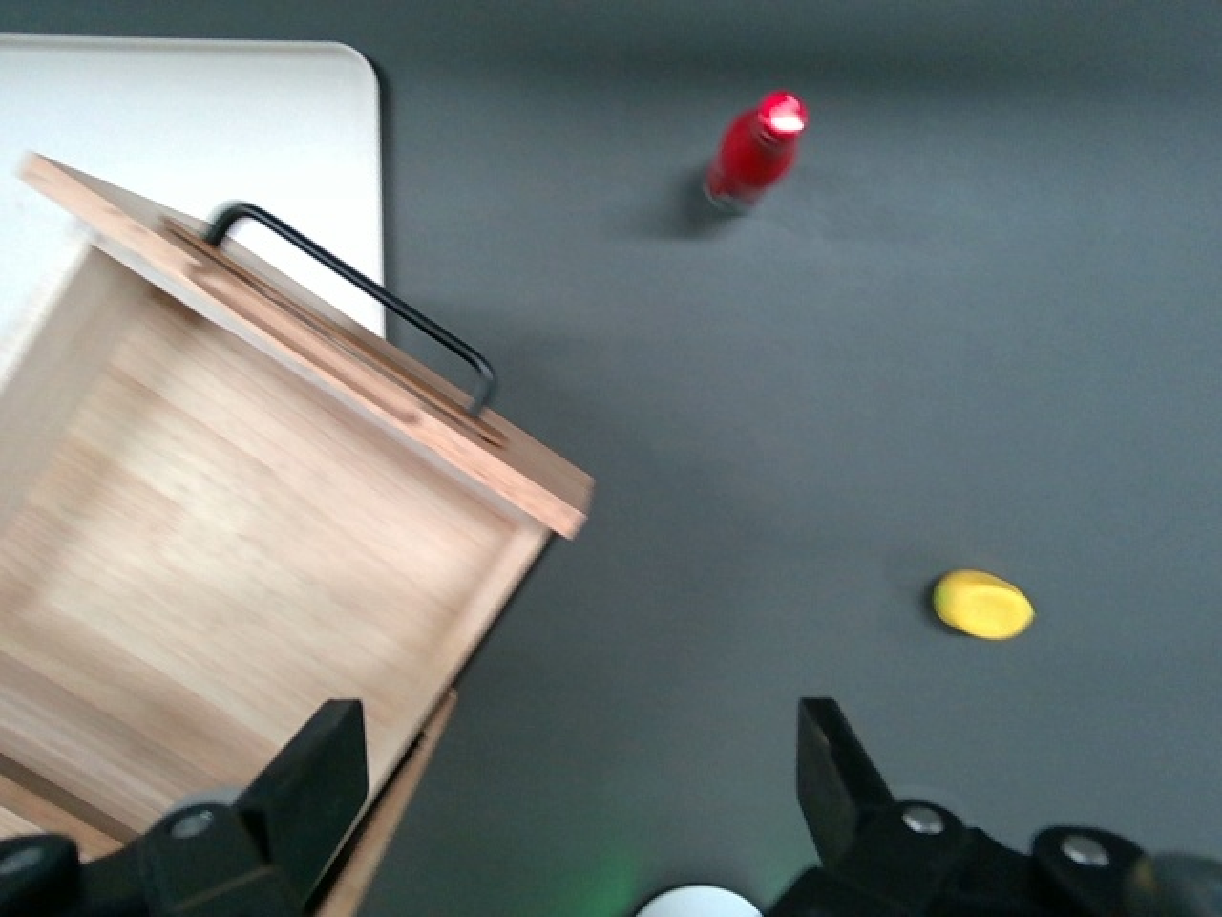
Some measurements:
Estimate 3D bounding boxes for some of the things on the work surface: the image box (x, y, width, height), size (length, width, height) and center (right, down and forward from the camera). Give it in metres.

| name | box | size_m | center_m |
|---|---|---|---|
| red bottle | [705, 92, 103, 120] | [0.044, 0.041, 0.187] | [0.095, -0.212, 0.531] |

